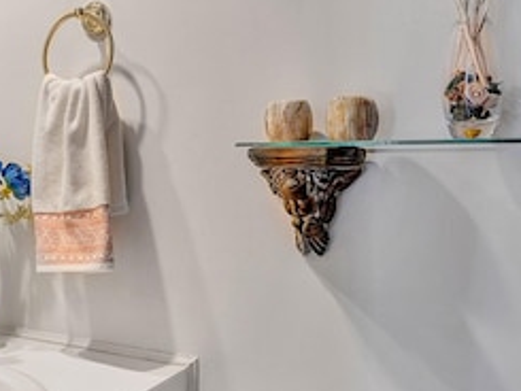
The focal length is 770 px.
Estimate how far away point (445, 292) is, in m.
1.163
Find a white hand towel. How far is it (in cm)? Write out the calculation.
Location: (77, 175)
Edges: (75, 270), (81, 77)
Size in the image = sqrt((81 - 75)^2 + (270 - 77)^2) = 193 px
Actual size: about 34.3 cm
Distance from the camera = focal length * actual size / size in the image = 770 * 34.3 / 193 = 136.8 cm
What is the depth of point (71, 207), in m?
1.356
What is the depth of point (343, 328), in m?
1.239
